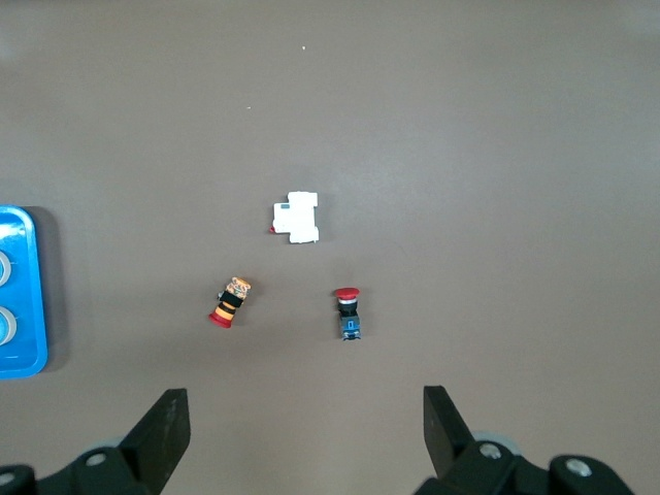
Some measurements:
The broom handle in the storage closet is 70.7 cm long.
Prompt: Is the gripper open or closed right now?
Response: The gripper is open.

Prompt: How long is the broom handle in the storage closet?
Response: The broom handle is 70.7 cm long.

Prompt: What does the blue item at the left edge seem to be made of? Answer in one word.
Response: Plastic

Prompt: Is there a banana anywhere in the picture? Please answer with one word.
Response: No

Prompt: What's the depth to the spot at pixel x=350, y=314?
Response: approx. 62.8 cm

